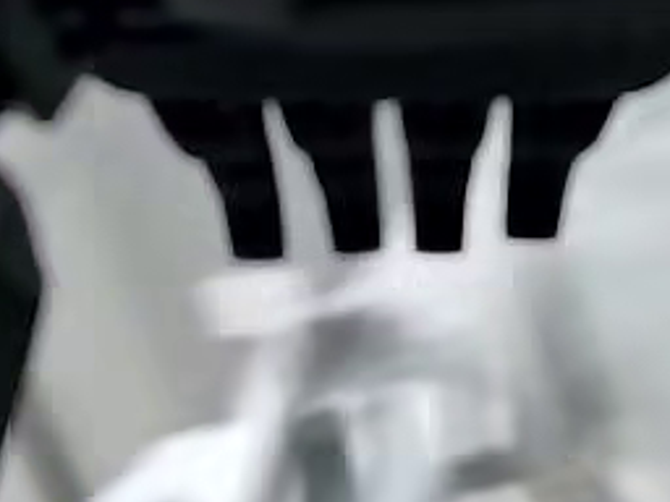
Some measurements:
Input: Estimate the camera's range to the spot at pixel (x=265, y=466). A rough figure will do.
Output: 22 centimetres
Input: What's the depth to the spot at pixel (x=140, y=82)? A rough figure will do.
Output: 8 centimetres
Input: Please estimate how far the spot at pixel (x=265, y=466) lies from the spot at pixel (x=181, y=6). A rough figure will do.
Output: 17 centimetres
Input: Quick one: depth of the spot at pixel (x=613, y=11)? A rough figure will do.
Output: 7 centimetres
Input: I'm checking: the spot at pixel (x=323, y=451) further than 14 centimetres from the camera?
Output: yes
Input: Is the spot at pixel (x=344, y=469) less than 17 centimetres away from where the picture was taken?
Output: no
